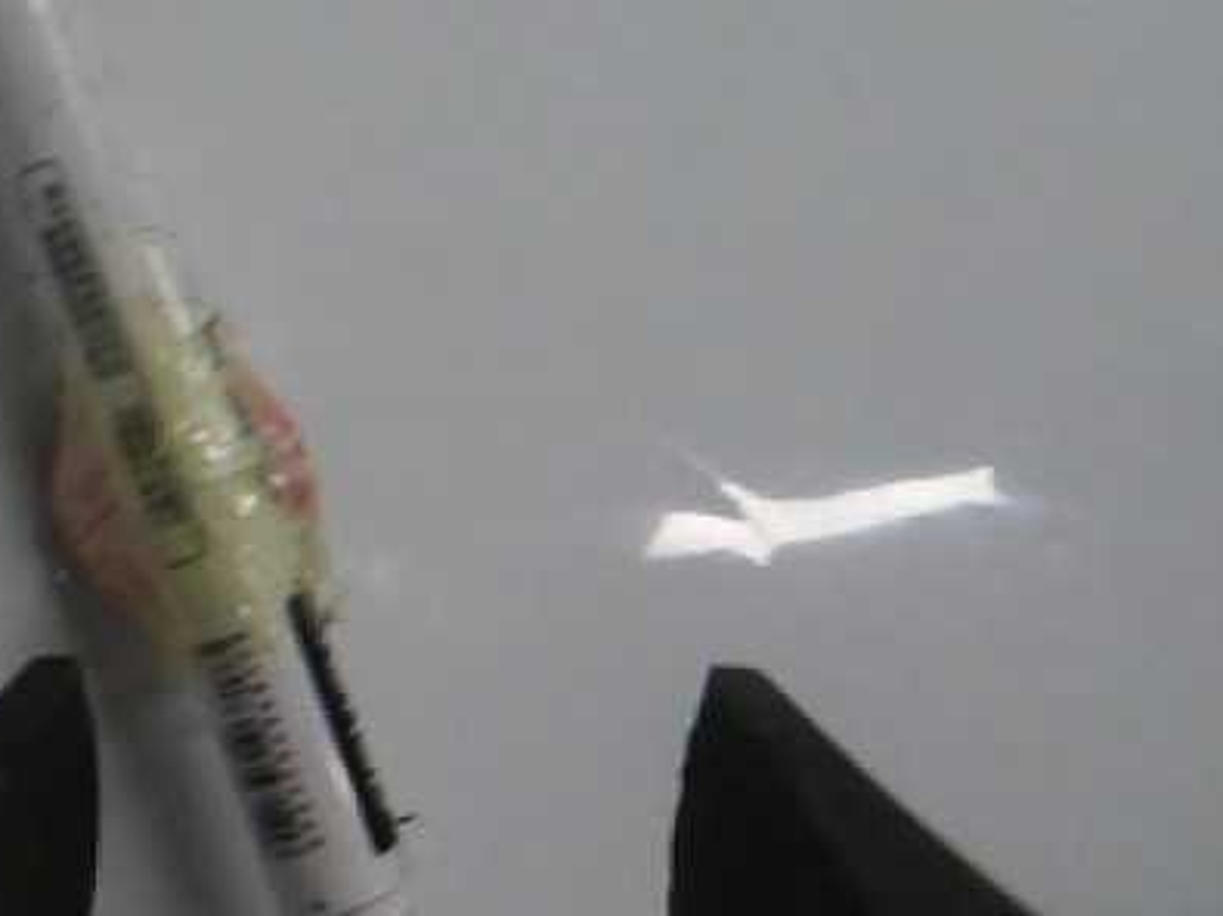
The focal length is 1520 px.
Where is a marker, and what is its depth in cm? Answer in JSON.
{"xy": [184, 490], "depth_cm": 17.7}
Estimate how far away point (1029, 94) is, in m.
0.271
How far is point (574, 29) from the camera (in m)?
0.232
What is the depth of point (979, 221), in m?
0.262
